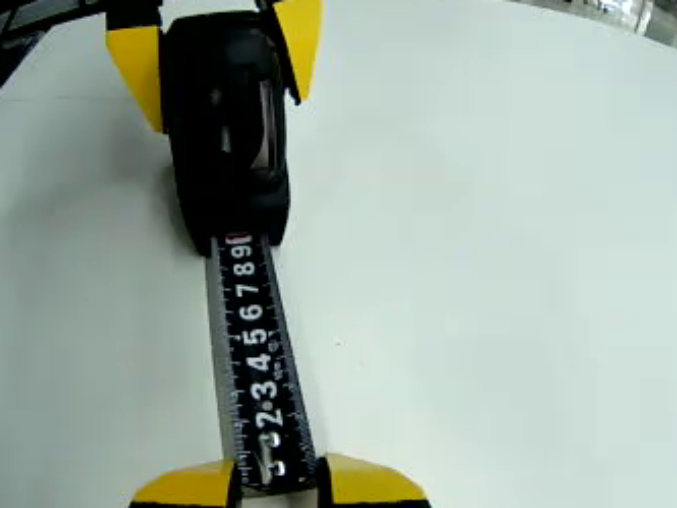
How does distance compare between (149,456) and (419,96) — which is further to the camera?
(419,96)

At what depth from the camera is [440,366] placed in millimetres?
153

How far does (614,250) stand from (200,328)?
21.5 cm

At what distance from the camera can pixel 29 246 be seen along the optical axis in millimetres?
169

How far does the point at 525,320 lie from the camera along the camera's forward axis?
0.170m

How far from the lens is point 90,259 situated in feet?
0.553

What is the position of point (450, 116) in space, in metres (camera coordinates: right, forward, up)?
(0.076, 0.269, 0.089)

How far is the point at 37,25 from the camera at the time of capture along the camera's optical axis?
720 millimetres

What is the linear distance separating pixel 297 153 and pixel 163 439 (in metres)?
0.159

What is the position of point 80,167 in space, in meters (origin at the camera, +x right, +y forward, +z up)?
(-0.145, 0.210, 0.051)

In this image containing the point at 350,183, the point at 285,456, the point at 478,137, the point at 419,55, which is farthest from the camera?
the point at 419,55

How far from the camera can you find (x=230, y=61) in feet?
0.437

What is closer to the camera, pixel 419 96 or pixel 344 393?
pixel 344 393

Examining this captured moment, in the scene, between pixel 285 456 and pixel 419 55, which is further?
pixel 419 55

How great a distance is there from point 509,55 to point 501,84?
80 mm

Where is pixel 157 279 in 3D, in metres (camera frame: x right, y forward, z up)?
(-0.074, 0.165, -0.010)

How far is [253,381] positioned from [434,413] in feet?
0.207

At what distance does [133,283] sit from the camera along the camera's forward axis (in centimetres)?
16.3

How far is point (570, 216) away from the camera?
21.7 centimetres

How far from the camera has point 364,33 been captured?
14.13 inches

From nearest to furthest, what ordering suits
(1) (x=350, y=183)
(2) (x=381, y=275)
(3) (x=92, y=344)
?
(3) (x=92, y=344), (2) (x=381, y=275), (1) (x=350, y=183)

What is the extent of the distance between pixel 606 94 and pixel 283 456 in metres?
0.434

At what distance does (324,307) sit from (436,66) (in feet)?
0.820
